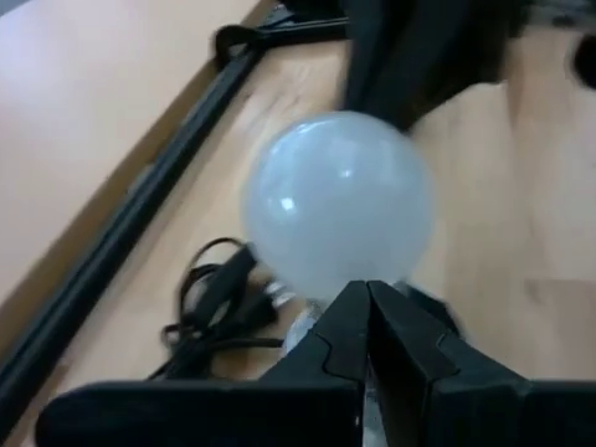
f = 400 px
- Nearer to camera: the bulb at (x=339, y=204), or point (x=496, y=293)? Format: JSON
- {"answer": "bulb at (x=339, y=204)"}
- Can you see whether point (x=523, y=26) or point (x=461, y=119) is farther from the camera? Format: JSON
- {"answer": "point (x=461, y=119)"}
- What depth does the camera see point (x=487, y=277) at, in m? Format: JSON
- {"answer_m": 0.232}
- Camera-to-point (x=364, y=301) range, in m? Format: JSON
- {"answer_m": 0.089}
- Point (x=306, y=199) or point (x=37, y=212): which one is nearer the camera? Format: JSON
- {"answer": "point (x=306, y=199)"}
